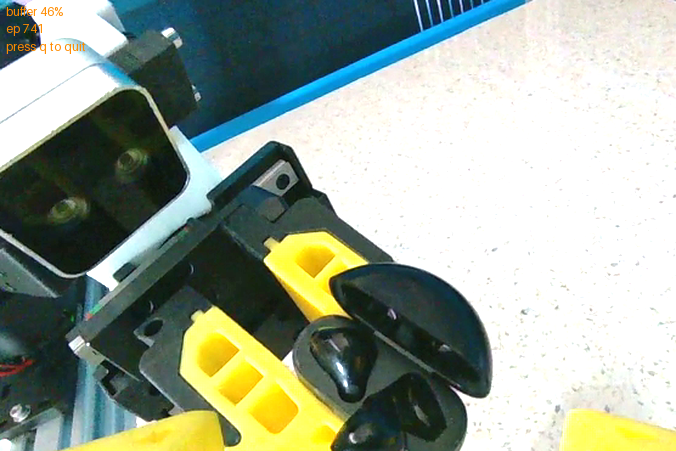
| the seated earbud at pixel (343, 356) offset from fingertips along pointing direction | 2.5 cm |
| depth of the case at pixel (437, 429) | 10.9 cm |
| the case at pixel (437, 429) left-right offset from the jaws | right 1.1 cm |
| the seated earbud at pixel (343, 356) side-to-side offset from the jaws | left 1.1 cm |
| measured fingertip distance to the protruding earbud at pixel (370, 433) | 0.8 cm |
